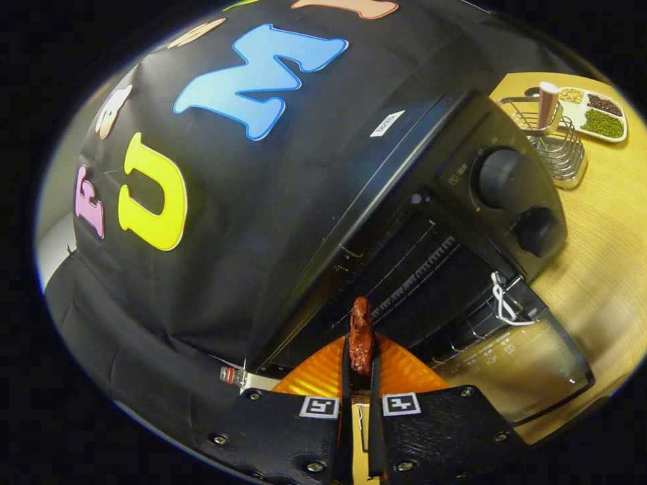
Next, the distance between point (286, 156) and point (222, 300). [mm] 508 millimeters
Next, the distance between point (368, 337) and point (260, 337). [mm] 122 millimeters
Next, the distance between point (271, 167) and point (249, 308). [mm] 471 millimeters
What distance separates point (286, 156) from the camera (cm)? 42.6 centimeters
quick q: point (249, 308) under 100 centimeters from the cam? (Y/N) Y
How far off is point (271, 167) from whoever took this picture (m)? 0.440 meters
